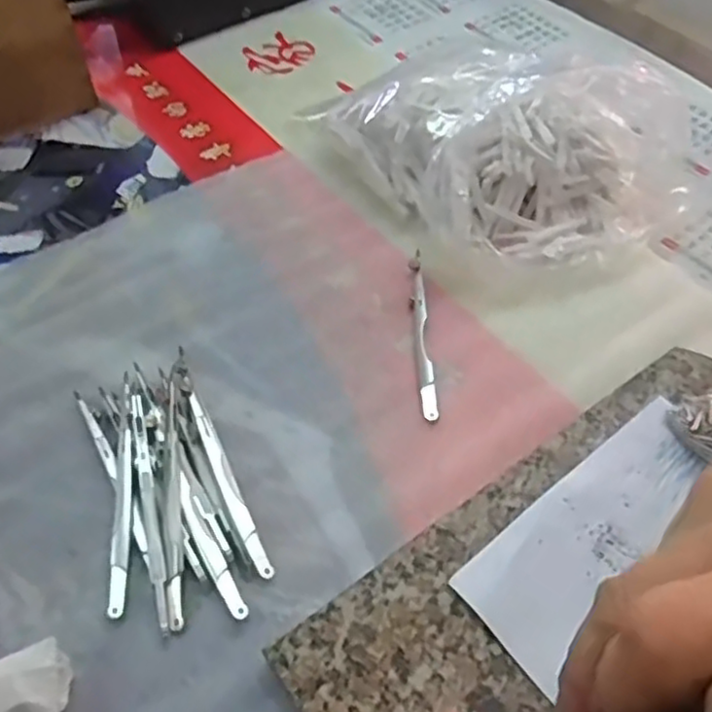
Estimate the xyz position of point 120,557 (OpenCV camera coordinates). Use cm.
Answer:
(-9.6, 8.2, 27.2)

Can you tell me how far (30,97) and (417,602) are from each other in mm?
400

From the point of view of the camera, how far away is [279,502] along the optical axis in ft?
0.969

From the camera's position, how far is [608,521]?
256 mm

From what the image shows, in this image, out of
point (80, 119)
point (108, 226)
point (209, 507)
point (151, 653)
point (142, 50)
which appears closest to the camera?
point (151, 653)

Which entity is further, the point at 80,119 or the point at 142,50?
the point at 142,50

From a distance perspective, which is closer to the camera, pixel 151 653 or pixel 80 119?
pixel 151 653

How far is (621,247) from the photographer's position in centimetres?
37.2

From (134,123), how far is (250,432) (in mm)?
254

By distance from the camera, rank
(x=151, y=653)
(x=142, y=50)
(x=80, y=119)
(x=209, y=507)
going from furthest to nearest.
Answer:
(x=142, y=50) → (x=80, y=119) → (x=209, y=507) → (x=151, y=653)

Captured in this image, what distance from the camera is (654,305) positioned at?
357mm

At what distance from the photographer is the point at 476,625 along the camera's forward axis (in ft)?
0.774

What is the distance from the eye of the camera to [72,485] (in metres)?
0.298

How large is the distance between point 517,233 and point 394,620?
0.229 meters

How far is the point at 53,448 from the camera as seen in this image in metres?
0.308

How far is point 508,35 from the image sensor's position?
0.524m

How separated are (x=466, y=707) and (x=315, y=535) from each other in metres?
0.093

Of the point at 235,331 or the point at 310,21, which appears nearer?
the point at 235,331

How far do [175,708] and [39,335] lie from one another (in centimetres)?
19.6

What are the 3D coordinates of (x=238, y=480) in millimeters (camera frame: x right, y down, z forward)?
(-53, 56, 302)

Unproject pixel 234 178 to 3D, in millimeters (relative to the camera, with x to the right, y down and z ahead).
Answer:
(-76, -112, 420)

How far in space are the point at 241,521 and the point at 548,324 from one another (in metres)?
0.186

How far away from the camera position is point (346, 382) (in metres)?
0.331
